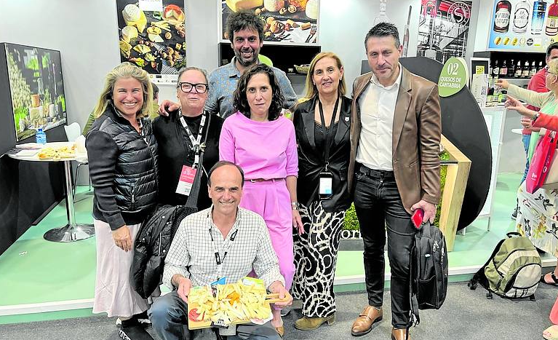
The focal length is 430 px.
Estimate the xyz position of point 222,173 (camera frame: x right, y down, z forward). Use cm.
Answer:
(-25, 2, 192)

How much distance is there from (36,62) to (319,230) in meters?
3.46

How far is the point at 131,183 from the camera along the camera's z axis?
210cm

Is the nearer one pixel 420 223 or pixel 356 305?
pixel 420 223

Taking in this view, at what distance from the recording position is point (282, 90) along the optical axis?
101 inches

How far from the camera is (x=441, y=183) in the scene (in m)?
3.55

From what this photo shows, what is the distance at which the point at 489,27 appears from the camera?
583 centimetres

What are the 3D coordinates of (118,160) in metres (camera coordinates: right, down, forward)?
(-0.77, -0.05, 2.07)

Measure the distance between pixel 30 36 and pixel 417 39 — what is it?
4892mm

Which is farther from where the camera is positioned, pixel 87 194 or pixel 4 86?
pixel 87 194

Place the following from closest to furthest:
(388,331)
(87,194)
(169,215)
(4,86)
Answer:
(169,215) → (388,331) → (4,86) → (87,194)

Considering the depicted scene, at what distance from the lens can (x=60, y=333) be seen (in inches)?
101

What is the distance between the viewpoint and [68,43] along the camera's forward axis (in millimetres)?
5018

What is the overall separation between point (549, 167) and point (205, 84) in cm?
235

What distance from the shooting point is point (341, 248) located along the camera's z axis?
11.9 ft

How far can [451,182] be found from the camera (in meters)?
3.48

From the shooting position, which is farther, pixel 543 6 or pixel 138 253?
pixel 543 6

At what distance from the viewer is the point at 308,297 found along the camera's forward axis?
8.36 ft

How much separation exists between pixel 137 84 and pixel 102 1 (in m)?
3.55

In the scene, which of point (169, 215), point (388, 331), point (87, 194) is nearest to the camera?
point (169, 215)

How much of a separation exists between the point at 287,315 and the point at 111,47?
154 inches

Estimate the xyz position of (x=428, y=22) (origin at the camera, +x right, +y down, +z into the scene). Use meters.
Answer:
(2.09, -2.05, 5.97)

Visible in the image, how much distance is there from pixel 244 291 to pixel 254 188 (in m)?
0.55
